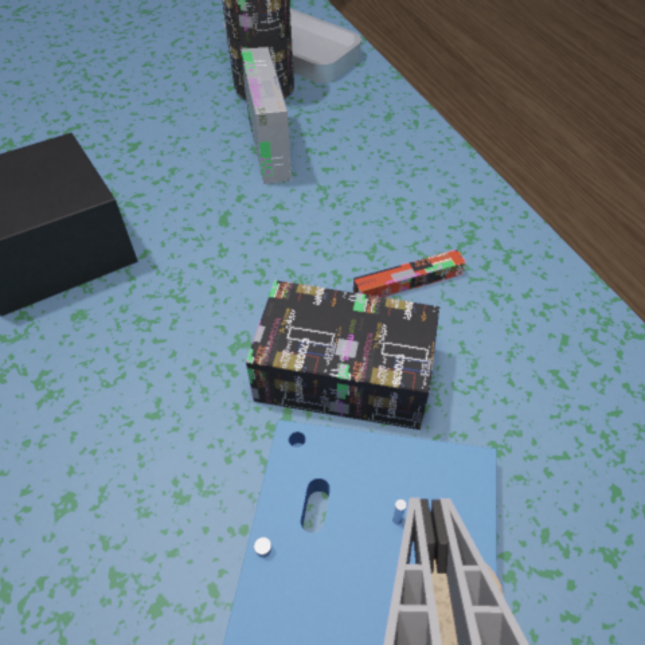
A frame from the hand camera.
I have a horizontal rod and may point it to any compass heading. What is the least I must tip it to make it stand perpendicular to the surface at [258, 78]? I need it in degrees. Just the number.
90
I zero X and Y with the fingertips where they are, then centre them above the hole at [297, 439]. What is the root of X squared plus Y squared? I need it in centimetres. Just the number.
13.6
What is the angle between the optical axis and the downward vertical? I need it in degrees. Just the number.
38
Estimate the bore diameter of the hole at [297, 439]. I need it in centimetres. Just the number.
1.1
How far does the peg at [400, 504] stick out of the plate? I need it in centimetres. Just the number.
2.5
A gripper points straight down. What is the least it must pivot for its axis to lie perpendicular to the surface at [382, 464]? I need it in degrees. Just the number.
0
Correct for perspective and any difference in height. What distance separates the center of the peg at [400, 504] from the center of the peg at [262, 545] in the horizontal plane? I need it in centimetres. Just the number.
8.1
